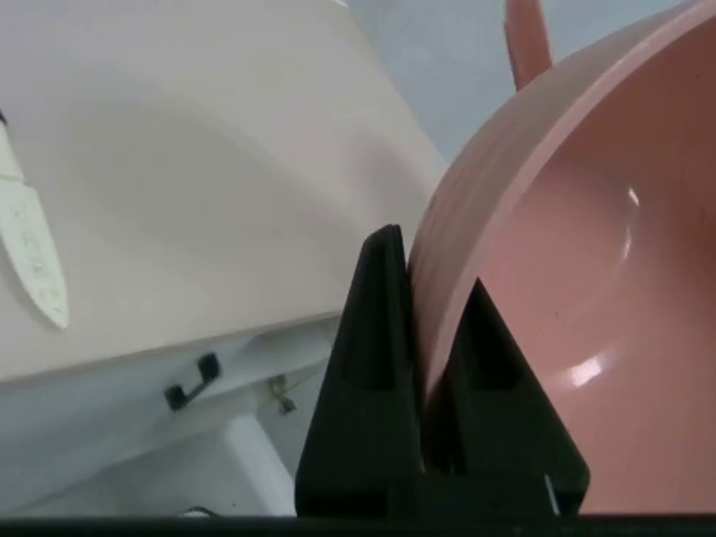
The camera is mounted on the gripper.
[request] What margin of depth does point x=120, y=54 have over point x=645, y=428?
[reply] Approx. 0.320 m.
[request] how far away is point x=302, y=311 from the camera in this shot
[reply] Approx. 0.432 m.
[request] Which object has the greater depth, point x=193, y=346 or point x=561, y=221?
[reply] Point x=193, y=346.
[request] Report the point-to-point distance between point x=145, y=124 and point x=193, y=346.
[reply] Approx. 0.216 m.
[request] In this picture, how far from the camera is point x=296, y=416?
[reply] Approx. 1.021 m.
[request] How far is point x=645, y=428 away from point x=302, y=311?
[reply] Approx. 0.314 m.
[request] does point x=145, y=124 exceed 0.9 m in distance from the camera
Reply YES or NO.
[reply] NO.
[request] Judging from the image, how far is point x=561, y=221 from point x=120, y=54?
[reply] Approx. 0.474 m.
